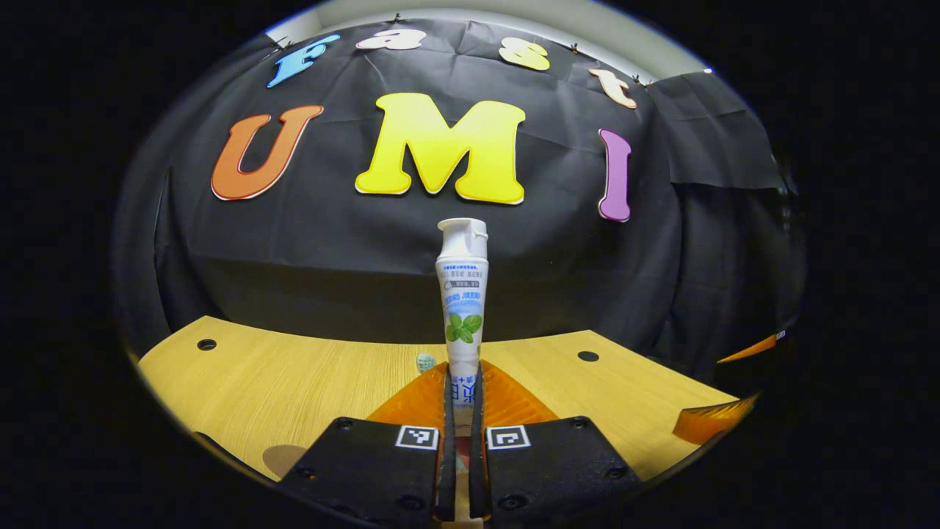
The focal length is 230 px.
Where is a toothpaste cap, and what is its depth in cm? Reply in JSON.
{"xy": [465, 230], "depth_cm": 12.4}
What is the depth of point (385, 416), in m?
0.078
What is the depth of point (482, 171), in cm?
43.6
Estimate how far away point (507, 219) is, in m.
0.457
